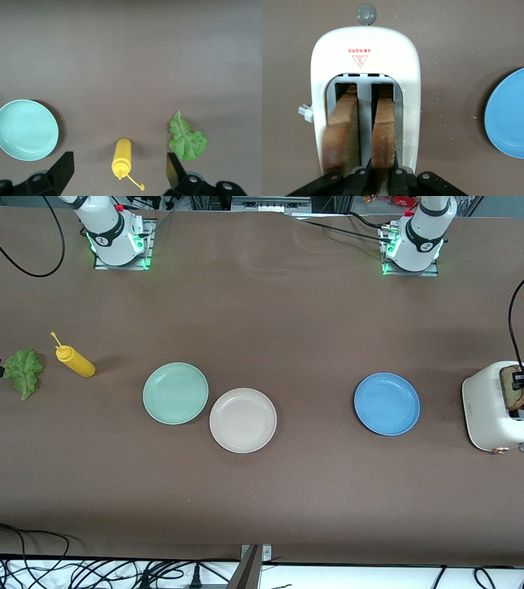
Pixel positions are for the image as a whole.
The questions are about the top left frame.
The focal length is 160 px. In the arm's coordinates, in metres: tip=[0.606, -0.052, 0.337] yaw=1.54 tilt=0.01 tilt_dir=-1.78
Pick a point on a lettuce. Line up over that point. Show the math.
Lettuce: pixel (186, 139)
Where the gripper would land: (128, 105)
Error right in the image ≈ 0.184 m
Error up in the image ≈ -0.108 m
Image right, in the arm's axes = (cos(yaw), sin(yaw)) = (cos(1.54), sin(1.54)) = (0.031, 1.000)
Image up, in the arm's axes = (-sin(yaw), cos(yaw)) = (-1.000, 0.031)
Move = error right × image right + error up × image up = 0.184 × (0.031, 1.000) + (-0.108) × (-1.000, 0.031) = (0.114, 0.181) m
Target = tip + move = (0.606, -0.052) + (0.114, 0.181) = (0.720, 0.129) m
Length of the move = √(0.114² + 0.181²) = 0.214 m
Lined up before moving (within 0.02 m)? 0.214 ≥ 0.02, so no
